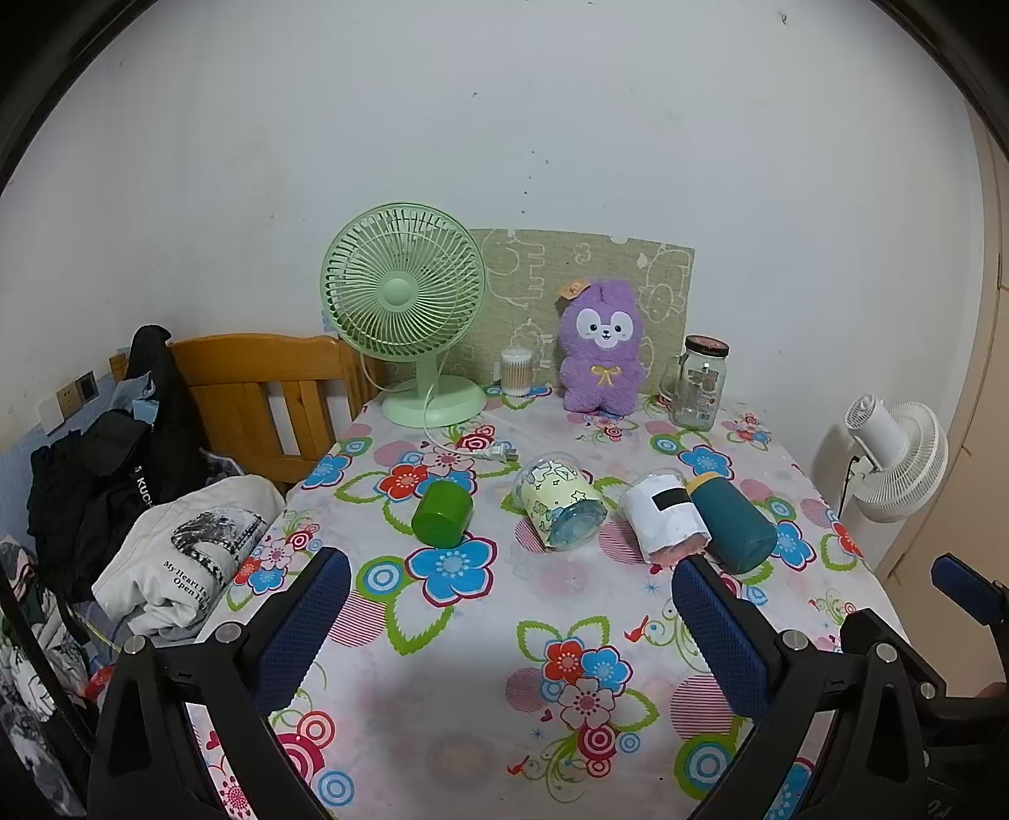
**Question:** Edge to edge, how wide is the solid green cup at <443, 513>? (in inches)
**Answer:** Approx. 1.9 in.

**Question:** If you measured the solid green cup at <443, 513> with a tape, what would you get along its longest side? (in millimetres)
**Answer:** Approx. 68 mm.

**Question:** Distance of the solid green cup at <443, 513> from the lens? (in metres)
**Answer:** Approx. 0.348 m.

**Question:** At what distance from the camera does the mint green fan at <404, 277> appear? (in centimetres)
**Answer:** Approx. 43.0 cm.

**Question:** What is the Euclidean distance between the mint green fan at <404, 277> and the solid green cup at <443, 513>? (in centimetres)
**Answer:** Approx. 28.5 cm.

